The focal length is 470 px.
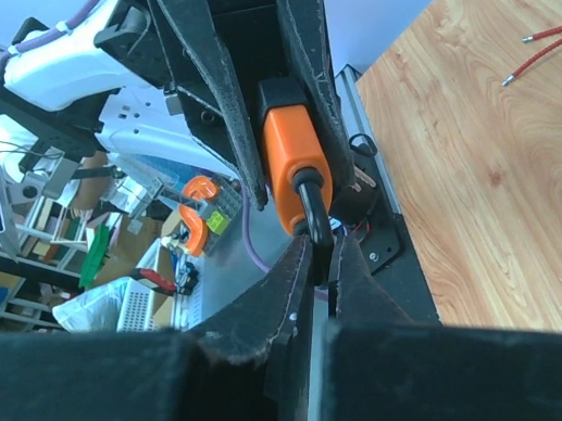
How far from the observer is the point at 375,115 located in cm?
66.2

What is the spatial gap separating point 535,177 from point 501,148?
0.186ft

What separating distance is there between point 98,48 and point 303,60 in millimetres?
231

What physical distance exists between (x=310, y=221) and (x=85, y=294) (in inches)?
123.91

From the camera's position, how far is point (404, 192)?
1.801 feet

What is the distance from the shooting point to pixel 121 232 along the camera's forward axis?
327.7cm

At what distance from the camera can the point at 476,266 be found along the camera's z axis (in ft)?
1.397

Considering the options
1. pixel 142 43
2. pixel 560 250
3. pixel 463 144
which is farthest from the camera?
pixel 463 144

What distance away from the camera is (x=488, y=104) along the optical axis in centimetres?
48.8

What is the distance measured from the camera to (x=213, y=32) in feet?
0.550

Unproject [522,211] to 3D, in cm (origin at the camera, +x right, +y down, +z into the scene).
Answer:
(22.2, 0.1, 40.6)

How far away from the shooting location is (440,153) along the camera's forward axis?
52.2cm

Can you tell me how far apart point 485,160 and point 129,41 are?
350 millimetres

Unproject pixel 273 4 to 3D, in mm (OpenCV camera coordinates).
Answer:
(-3, -88, 196)

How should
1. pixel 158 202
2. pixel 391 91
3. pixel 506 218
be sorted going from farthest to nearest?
pixel 158 202 > pixel 391 91 > pixel 506 218

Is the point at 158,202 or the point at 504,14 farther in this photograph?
the point at 158,202

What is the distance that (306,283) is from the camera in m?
0.103

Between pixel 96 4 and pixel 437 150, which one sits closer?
pixel 96 4

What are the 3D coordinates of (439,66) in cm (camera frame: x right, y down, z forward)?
(20.8, -18.8, 58.2)

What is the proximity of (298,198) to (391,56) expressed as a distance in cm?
60.4

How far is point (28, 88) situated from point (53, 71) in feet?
0.169

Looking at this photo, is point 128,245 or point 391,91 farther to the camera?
point 128,245

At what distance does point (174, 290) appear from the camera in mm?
1016
